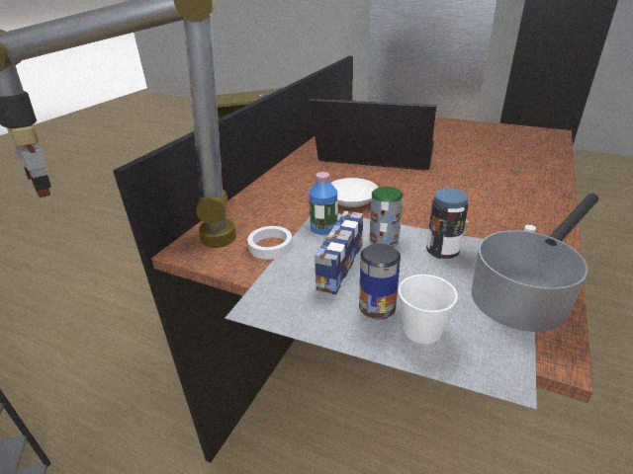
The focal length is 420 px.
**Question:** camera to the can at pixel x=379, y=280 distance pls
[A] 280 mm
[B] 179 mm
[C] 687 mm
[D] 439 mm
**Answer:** [C]

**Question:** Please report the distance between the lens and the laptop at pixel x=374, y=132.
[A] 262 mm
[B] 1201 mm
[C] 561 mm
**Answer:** [B]

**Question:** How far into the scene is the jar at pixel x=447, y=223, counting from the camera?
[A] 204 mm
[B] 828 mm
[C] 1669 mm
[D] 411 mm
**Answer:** [B]

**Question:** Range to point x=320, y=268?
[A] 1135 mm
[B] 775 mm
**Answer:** [B]

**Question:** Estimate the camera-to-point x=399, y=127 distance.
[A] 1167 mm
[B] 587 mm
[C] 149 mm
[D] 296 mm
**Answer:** [A]

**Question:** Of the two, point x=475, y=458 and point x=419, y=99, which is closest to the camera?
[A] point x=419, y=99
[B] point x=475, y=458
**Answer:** [B]

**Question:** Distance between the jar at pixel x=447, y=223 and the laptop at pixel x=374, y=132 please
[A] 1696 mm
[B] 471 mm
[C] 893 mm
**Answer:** [B]

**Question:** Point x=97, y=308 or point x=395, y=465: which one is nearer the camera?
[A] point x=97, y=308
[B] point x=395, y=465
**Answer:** [B]

